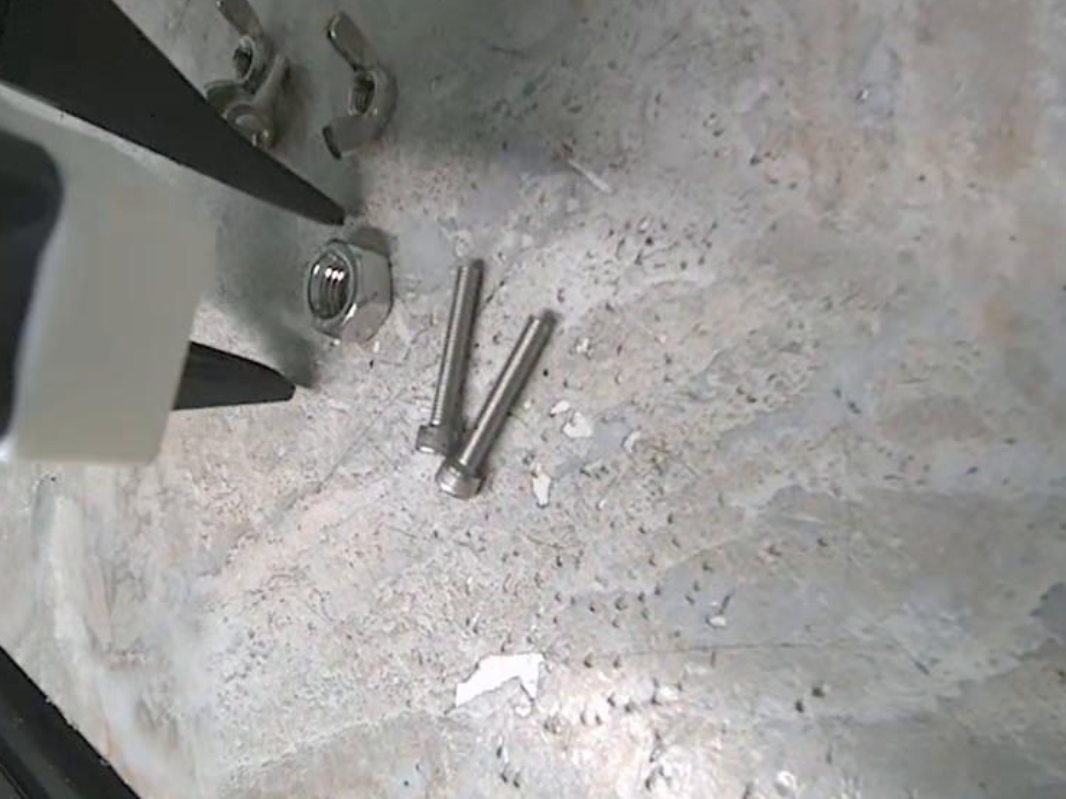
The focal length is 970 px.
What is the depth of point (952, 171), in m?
0.14
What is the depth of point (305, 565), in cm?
22.9
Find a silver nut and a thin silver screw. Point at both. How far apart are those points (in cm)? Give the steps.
Silver nut: at (347, 283), depth: about 21.9 cm
Thin silver screw: at (462, 477), depth: about 18.9 cm
Gap in the image plane: about 4.8 cm
Depth gap = 21.9 - 18.9 = 3.0 cm
Straight-line distance = sqrt(gap in the image plane^2 + depth gap^2) = sqrt(4.8^2 + 3.0^2) = 5.7 cm
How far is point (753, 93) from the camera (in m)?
0.16
